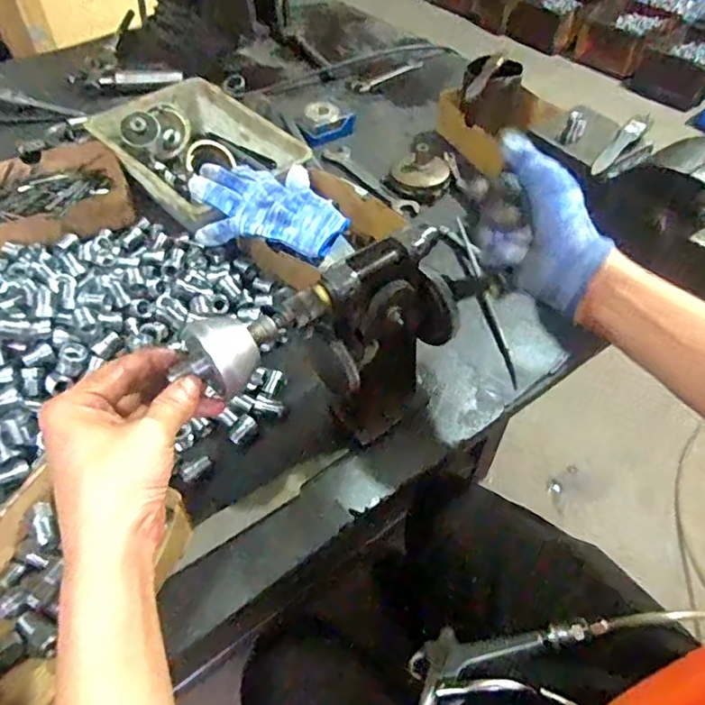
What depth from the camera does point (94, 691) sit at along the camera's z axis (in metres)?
0.234

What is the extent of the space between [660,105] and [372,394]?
231.8 centimetres

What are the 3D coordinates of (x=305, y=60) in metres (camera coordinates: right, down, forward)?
(-0.082, -0.507, 0.977)

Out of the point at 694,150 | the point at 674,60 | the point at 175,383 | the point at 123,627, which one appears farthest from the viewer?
the point at 674,60

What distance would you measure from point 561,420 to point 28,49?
2.039 metres

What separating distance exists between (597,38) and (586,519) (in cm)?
199.7

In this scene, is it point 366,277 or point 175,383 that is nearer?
point 175,383

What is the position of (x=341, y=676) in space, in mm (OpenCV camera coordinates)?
(-11, 312, 540)

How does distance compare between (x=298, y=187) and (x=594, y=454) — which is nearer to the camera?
(x=298, y=187)

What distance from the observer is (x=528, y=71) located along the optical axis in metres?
2.286

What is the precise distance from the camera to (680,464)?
1.077 m

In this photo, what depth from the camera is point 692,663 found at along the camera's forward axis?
0.313 m

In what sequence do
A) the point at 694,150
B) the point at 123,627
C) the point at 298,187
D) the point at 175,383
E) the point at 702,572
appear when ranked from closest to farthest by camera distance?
the point at 123,627 → the point at 175,383 → the point at 694,150 → the point at 298,187 → the point at 702,572

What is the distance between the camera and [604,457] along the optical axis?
112.8 centimetres

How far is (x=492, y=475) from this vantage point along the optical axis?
1144 millimetres

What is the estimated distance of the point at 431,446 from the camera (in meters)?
0.505

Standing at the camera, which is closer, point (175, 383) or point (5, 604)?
point (175, 383)

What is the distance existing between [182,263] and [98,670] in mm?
447

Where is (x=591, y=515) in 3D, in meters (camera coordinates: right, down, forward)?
(0.467, 0.317, 1.096)

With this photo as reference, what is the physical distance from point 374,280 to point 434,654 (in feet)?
1.196

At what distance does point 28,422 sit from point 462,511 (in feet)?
1.377

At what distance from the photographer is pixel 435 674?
51.1cm

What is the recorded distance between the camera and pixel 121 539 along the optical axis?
0.868 feet
